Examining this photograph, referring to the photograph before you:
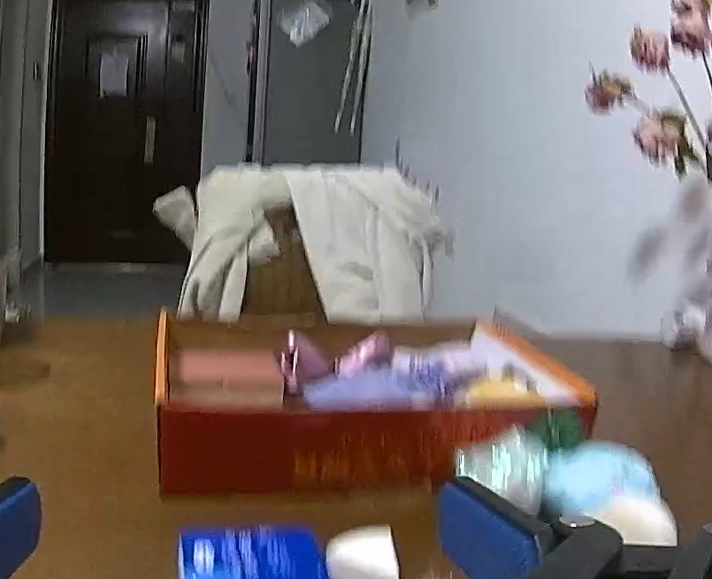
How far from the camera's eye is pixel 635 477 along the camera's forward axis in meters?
0.43

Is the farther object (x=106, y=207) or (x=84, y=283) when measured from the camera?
(x=106, y=207)

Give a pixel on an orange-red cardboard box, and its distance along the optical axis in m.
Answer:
(333, 458), 0.429 m

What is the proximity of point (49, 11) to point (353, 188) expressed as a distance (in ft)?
13.34

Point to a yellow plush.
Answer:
(497,389)

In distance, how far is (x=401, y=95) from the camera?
2.74m

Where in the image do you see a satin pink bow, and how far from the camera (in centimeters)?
(365, 351), 61.6 centimeters

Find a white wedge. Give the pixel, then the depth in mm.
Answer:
(364, 559), 335 mm

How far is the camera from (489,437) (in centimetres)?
45.9

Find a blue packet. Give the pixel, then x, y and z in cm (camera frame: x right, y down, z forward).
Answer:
(254, 573), at (-4.7, 14.1, 30.4)

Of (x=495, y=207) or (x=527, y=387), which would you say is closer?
(x=527, y=387)

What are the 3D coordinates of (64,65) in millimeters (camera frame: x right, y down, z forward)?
(-2108, -1709, 4376)

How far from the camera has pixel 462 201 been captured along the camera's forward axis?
2.15 metres

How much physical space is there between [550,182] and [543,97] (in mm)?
230

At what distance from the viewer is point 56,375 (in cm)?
59.4

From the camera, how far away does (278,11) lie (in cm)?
307.3

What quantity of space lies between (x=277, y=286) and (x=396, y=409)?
0.95 m

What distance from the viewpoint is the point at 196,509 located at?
1.309 ft

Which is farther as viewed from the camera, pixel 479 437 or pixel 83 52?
pixel 83 52

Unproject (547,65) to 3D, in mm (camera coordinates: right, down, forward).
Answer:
(512, -576, 1608)

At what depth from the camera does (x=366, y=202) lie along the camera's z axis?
4.567 feet

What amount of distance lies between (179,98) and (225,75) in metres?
0.38
